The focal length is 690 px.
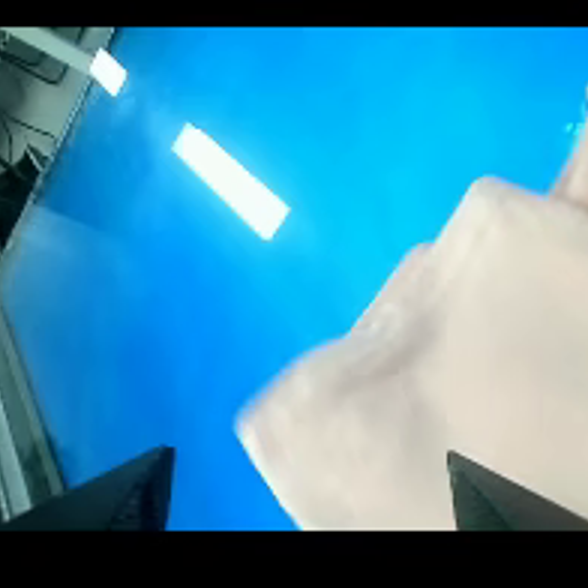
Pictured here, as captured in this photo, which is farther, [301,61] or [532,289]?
[301,61]

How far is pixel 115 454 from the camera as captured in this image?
45.2cm

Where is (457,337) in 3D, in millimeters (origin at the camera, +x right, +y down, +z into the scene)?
(64, 17, 275)

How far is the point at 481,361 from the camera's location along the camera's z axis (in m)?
0.265

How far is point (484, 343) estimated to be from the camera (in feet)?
0.872

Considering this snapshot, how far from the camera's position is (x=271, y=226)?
396 mm

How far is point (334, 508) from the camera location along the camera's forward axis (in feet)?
0.974

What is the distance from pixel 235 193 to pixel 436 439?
8.69 inches

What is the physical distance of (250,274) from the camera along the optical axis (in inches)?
15.73

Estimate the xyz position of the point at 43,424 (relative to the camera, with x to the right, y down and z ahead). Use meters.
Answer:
(-0.202, 0.105, 0.542)

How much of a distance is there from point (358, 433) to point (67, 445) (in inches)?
11.44

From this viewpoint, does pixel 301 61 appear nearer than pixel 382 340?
No

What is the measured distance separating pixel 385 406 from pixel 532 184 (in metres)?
0.107

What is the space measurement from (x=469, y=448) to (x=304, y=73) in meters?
0.249

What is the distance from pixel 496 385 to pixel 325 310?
4.30 inches

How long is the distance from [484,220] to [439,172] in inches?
1.77

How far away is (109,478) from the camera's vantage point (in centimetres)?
13.7

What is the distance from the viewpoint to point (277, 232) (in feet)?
1.283

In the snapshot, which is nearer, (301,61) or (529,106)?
(529,106)

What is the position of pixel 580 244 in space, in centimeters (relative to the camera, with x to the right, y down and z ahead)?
(10.0, -1.7, 24.8)

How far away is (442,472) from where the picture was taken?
0.265 meters
